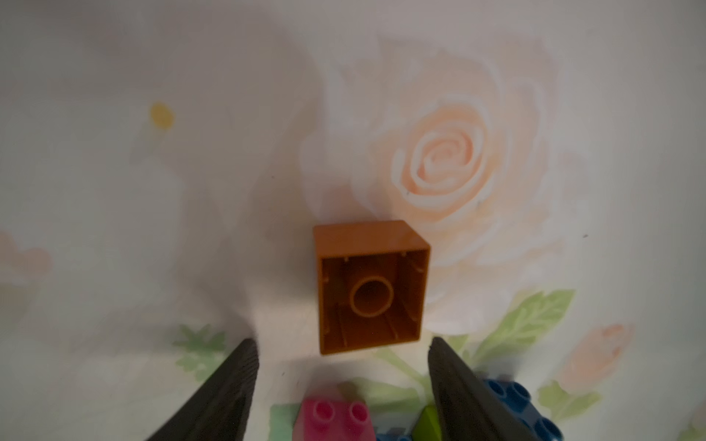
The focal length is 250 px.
From the lens, the spot at pixel (587, 347) is about 14cm away.
From the lens, the spot at pixel (362, 398) is about 12cm away.
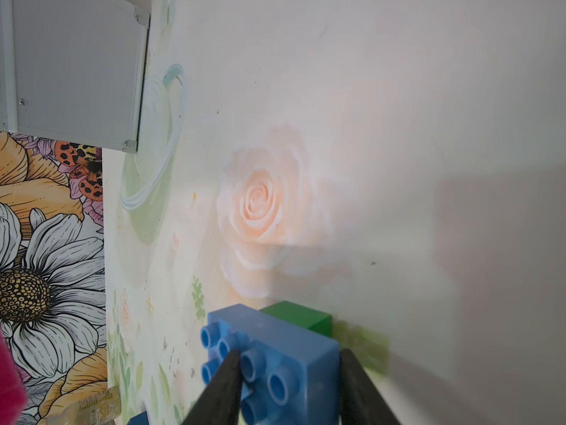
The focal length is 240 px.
From the lens, the spot at pixel (284, 282) is about 14cm away.
From the lens, the light-blue brick located at (287, 338) is about 10cm away.
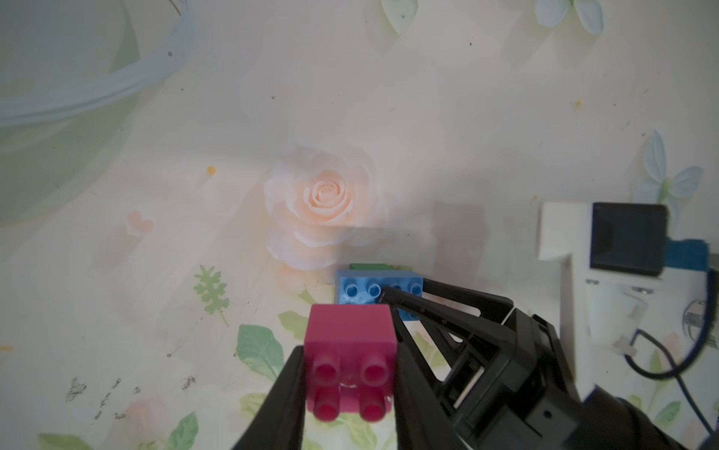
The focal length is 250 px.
From the lens, the spot at pixel (354, 267) is about 21cm away.
From the lens, the pink brick located at (350, 330) is about 9cm away.
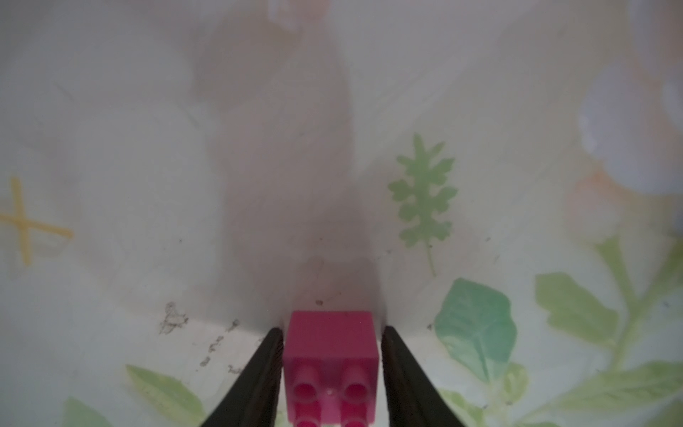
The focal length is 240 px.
From the lens, the small pink studded plastic brick located at (331, 343) is about 8cm away.
From the lens, the spot at pixel (352, 230) is about 9cm away.
